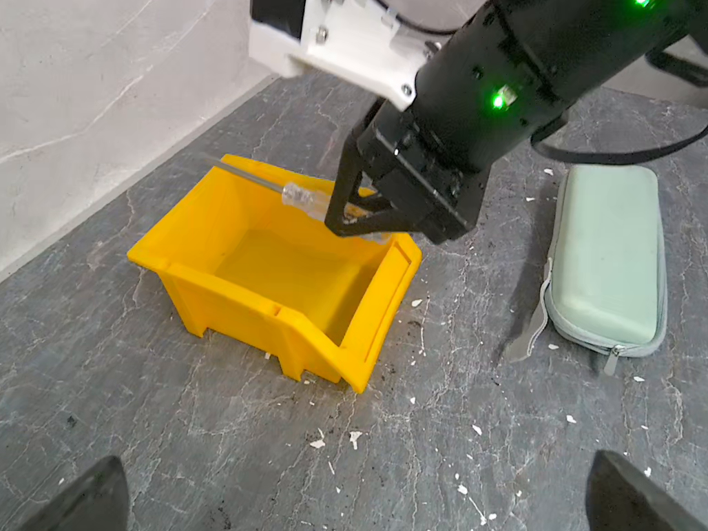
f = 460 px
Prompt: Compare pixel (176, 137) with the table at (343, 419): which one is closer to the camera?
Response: The table at (343, 419), by the look of it.

